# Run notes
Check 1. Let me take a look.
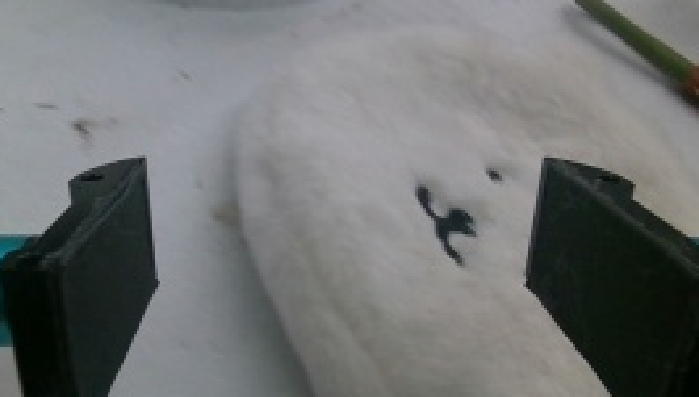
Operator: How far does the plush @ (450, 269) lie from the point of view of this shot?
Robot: 17.0 cm
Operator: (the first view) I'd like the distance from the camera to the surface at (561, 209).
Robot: 10.3 cm
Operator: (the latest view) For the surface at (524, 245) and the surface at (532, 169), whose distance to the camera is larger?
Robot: the surface at (532, 169)
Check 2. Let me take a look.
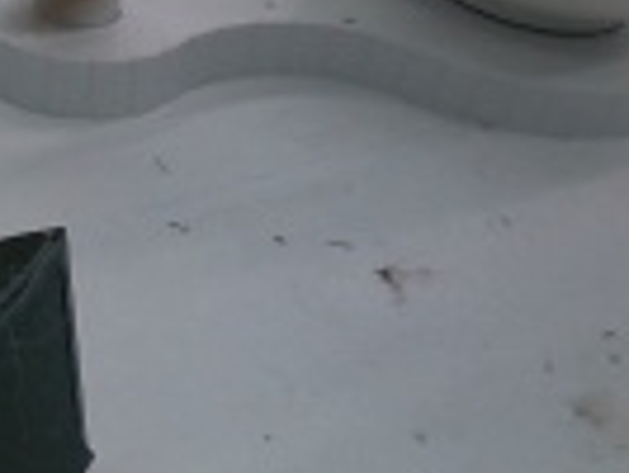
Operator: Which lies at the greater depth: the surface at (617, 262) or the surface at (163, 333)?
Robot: the surface at (617, 262)
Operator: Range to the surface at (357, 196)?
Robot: 24.6 cm
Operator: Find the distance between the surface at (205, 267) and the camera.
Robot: 21.5 cm
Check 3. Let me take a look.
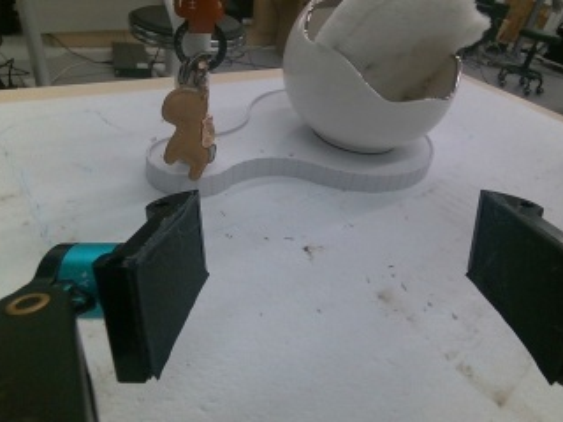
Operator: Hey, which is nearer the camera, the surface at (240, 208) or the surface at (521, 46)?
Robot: the surface at (240, 208)
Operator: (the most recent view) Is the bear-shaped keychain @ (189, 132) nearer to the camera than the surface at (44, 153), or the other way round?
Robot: the bear-shaped keychain @ (189, 132)
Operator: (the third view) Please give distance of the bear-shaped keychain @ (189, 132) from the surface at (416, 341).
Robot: 16.9 cm
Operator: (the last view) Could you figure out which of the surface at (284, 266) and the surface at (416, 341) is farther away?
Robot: the surface at (284, 266)
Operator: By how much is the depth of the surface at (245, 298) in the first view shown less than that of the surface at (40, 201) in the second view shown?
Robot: 7.6 cm
